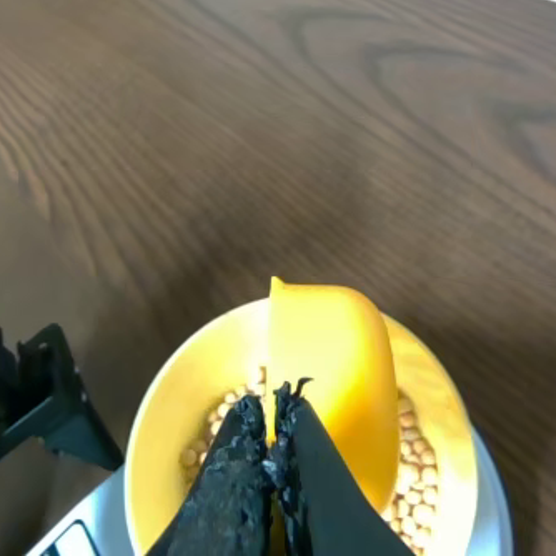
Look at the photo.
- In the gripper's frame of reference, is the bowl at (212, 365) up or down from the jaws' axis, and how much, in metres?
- You'd move 0.062 metres down.
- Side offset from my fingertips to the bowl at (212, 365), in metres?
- Probably 0.017 metres to the left.
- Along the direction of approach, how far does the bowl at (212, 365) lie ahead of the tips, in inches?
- Approx. 4.3 inches.
